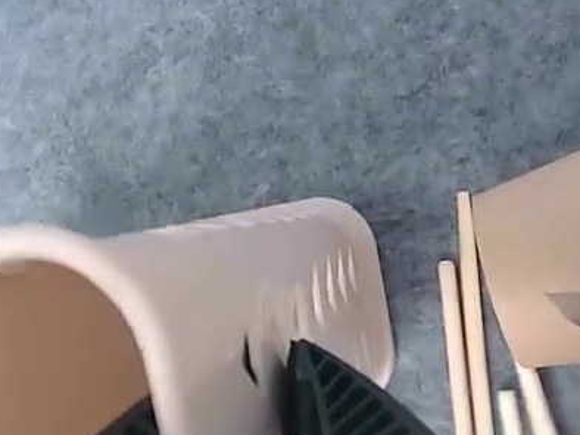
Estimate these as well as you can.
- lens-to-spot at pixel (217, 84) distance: 26.0 centimetres
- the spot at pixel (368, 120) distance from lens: 23.8 centimetres
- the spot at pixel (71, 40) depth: 28.4 centimetres
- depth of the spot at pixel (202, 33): 26.4 centimetres
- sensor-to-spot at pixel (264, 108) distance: 25.2 centimetres
